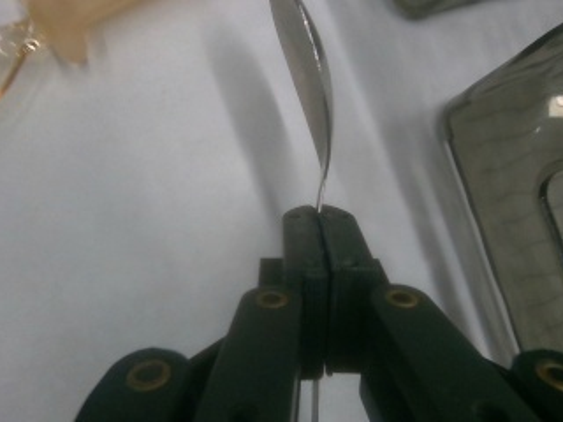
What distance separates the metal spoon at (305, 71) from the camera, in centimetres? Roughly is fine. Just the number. 9
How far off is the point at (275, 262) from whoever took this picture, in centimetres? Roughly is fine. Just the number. 9
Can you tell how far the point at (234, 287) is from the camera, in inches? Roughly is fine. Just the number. 5
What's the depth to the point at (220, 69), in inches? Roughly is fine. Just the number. 5
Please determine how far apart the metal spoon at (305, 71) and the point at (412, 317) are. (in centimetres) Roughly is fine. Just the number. 6
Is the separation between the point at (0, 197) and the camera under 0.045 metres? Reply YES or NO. NO
